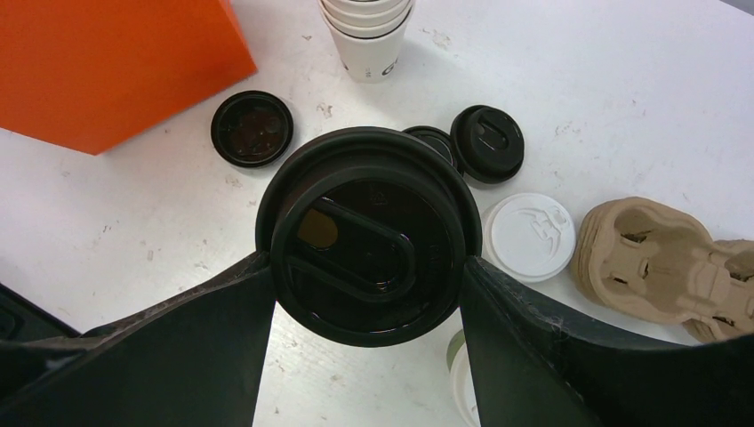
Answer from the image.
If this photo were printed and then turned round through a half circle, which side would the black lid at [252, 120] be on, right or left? Right.
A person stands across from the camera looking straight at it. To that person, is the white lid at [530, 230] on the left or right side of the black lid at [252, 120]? Left.
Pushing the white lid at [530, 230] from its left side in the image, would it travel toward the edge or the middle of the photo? The edge.
